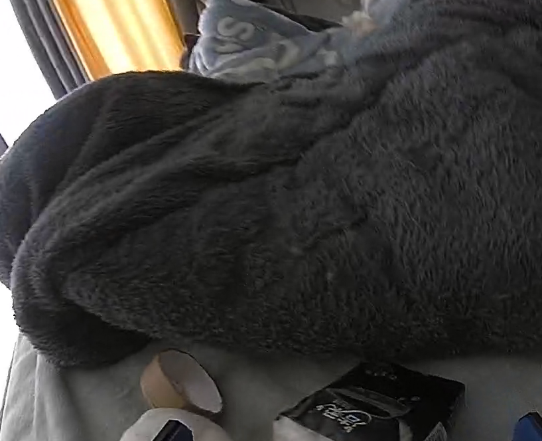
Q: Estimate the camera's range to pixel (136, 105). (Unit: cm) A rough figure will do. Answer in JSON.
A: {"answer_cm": 30}
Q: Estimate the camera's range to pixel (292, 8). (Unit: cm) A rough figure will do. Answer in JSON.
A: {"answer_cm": 183}
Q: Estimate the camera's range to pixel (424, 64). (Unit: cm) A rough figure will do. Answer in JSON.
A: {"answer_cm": 21}
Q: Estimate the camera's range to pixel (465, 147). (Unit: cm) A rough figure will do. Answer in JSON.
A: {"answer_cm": 17}
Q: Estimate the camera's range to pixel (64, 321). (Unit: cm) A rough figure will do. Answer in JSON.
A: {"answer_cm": 24}
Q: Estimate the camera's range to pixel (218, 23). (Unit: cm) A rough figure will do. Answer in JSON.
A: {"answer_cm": 56}
